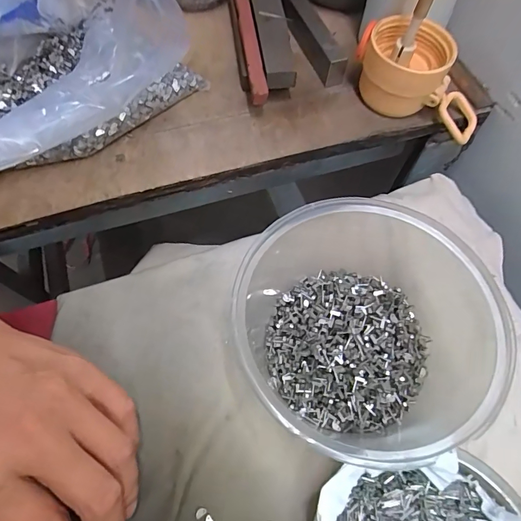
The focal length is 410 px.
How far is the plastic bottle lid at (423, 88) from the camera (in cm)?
31.9
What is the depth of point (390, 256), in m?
0.204
